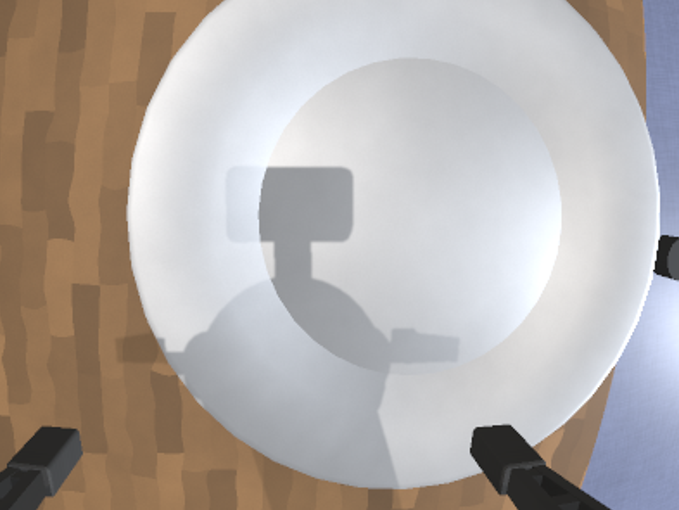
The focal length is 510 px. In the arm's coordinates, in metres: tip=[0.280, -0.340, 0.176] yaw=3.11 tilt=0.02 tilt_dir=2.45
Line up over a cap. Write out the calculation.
Cap: at (674, 258)
Spot straight below the gripper: (272, 320)
Gap right in the picture: about 0.212 m
Gap up in the picture: about 0.030 m
Picture right, in the arm's axes = (cos(yaw), sin(yaw)) = (cos(3.11), sin(3.11)) = (-1.000, 0.032)
Picture up, in the arm's axes = (-sin(yaw), cos(yaw)) = (-0.032, -1.000)
Move = gap right * picture right + gap up * picture up = 0.212 * (-1.000, 0.032) + 0.030 * (-0.032, -1.000) = (-0.213, -0.023) m
Target = tip + move = (0.280, -0.340) + (-0.213, -0.023) = (0.067, -0.363) m
Length of the move = sqrt((-0.213)^2 + (-0.023)^2) = 0.214 m
Already lined up (within 0.02 m)? 0.214 >= 0.02, so no
